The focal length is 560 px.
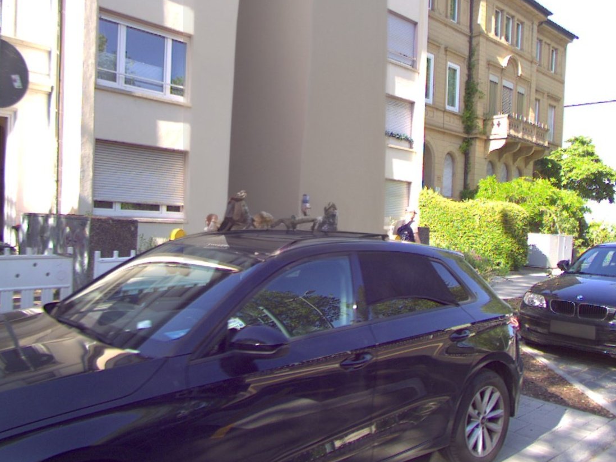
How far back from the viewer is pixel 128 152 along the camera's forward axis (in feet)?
41.9

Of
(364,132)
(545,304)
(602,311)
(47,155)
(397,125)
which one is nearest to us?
(602,311)

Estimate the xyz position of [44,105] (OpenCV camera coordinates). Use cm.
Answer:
(-589, -269, 1205)

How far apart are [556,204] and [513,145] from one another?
3.31m

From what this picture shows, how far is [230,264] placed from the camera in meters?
2.72

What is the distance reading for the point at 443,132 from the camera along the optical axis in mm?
23398

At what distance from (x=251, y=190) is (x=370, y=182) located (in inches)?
186

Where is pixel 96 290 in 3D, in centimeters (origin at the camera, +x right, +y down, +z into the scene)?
(-121, 32, 309)

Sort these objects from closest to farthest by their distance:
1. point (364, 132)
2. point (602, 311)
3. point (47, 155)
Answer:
point (602, 311)
point (47, 155)
point (364, 132)

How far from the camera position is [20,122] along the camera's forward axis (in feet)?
38.3

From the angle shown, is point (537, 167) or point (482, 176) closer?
point (482, 176)

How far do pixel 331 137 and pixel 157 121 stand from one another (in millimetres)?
6761

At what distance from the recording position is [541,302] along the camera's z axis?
7.04 metres

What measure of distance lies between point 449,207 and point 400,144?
2.71 metres

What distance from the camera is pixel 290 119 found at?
1701 centimetres

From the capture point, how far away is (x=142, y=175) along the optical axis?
13020mm

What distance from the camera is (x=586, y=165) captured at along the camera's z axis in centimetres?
2730

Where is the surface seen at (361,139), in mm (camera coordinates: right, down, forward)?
(1726, -2893, 18522)

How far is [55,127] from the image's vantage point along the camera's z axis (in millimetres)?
12186

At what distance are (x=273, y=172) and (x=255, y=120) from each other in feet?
5.85

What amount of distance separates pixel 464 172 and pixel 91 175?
17235 mm

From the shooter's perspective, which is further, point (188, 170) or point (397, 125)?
point (397, 125)

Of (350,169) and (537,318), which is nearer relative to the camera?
(537,318)
